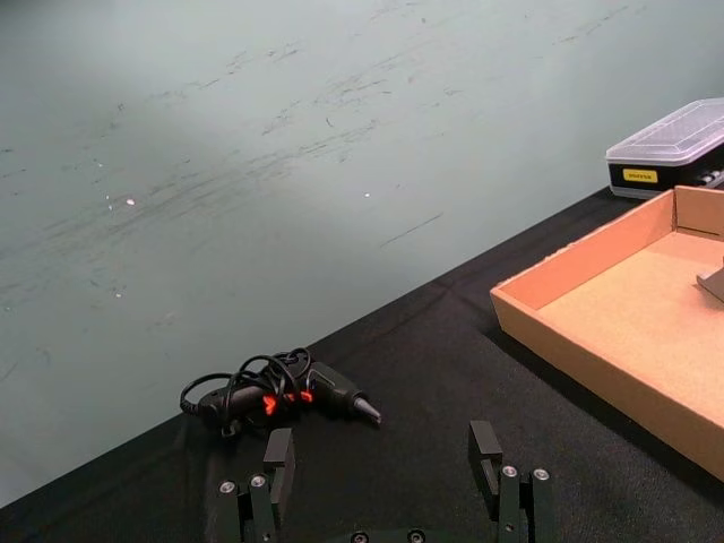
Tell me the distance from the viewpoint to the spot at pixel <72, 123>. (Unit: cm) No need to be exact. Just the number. 57
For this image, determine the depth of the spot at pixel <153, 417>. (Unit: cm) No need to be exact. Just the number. 72
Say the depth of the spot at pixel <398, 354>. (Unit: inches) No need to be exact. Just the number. 15
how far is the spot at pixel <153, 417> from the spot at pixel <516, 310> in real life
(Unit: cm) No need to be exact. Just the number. 64
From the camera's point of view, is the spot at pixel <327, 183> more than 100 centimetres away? no
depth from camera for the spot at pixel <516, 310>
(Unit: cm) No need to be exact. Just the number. 32
